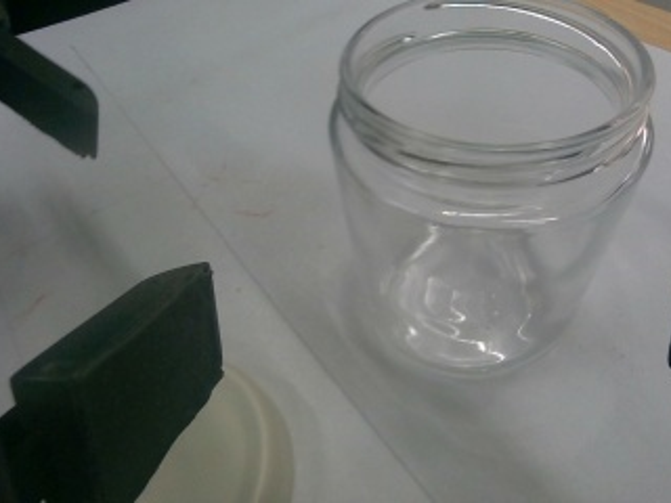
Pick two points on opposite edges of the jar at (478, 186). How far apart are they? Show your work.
Real span ~ 14.7 cm
Edge pixels: (340, 186), (634, 186)
Span in the image = 634 - 340 = 294 px
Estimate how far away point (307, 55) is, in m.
0.322
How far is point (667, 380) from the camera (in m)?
0.165
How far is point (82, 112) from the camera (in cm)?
14.1
